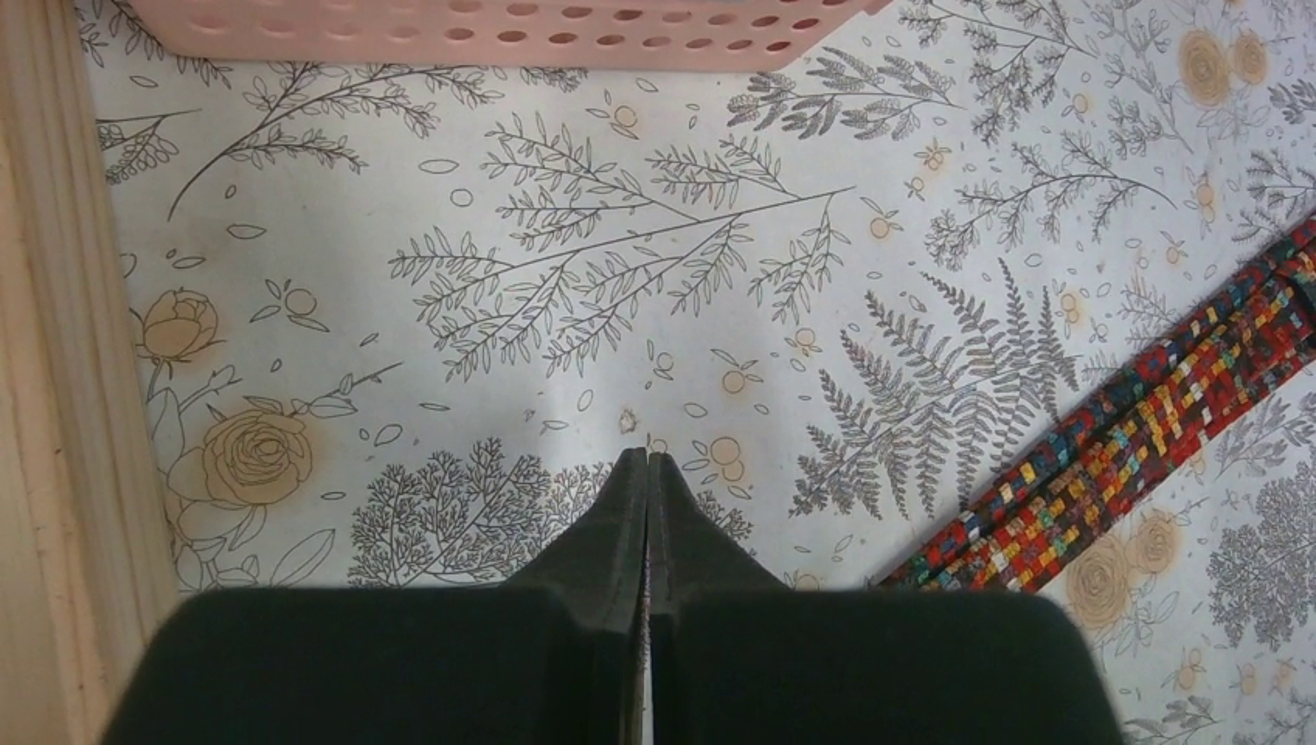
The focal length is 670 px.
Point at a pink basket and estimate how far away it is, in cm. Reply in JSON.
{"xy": [719, 38], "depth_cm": 20.5}
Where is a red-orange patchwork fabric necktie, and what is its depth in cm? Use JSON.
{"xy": [1240, 348], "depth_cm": 32.5}
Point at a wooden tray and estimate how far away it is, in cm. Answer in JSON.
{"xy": [89, 593], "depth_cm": 12.8}
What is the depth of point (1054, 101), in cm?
29.7
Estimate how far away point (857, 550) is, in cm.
24.9
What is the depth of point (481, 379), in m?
0.202
